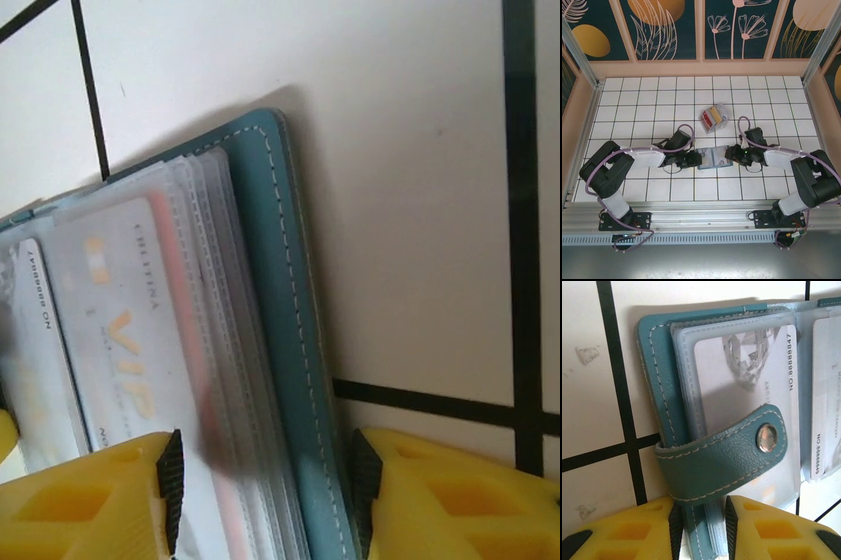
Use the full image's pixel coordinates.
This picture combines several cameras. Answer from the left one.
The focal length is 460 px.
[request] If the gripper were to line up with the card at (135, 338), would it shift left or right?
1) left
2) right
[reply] 1
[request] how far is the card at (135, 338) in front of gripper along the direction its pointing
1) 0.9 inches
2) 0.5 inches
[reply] 1
